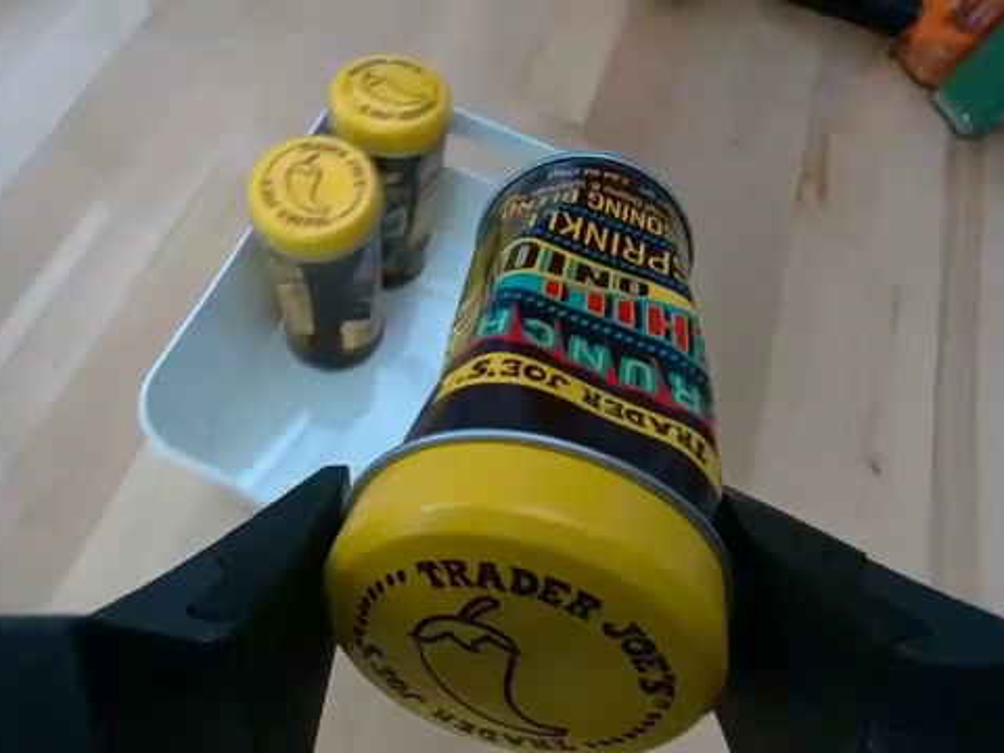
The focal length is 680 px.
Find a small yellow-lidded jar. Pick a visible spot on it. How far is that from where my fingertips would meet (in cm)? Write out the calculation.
Where the fingertips would meet: at (489, 501), depth ≈ 11.0 cm
Small yellow-lidded jar: at (390, 105), depth ≈ 26.2 cm
Ahead = object depth - fingertip depth = 26.2 - 11.0 = 15.2 cm
Right of the fingertips ≈ -2.4 cm
Down from the fingertips ≈ -12.7 cm
Straight-line distance = √(ahead² + right² + down²) = √(15.2² + (-2.4)² + (-12.7)²) = 20.0 cm
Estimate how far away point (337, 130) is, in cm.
26.5
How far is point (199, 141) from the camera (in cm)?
39.1
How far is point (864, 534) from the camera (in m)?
0.34
